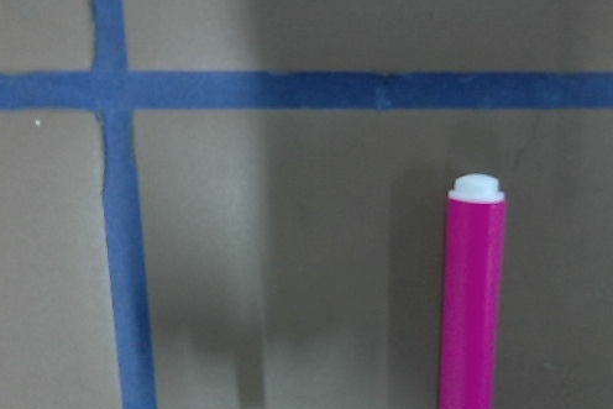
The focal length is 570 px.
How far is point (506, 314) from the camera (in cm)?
17.1
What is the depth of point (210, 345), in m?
0.167
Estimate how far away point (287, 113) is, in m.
0.154
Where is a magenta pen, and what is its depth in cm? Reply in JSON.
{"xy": [477, 202], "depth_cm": 15.5}
